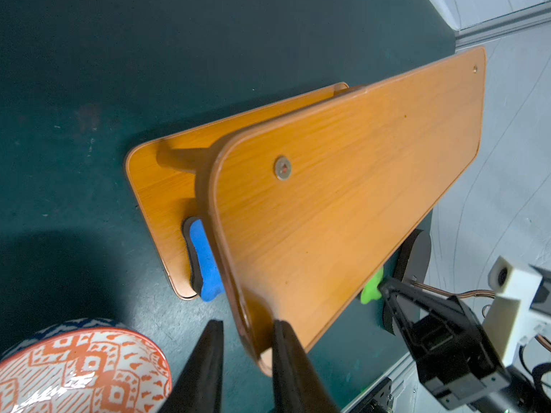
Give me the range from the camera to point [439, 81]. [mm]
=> approx. 181mm
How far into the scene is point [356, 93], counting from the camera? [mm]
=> approx. 117mm
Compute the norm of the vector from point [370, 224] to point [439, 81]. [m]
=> approx. 0.116m
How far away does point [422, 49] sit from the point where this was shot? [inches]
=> approx. 19.2in
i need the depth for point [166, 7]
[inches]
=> approx. 6.9in
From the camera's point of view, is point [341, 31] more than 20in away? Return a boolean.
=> false
